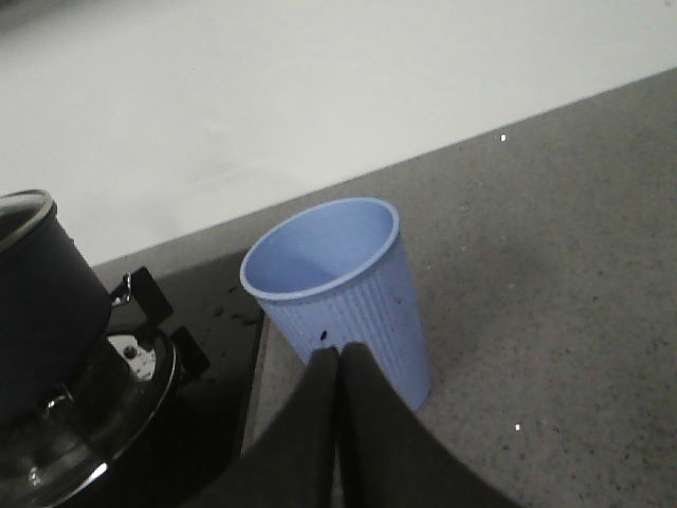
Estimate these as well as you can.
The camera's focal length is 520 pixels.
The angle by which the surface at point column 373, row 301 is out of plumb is 6 degrees.
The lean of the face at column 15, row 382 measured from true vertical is 5 degrees.
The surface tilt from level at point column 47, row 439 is 85 degrees.
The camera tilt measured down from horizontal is 30 degrees.
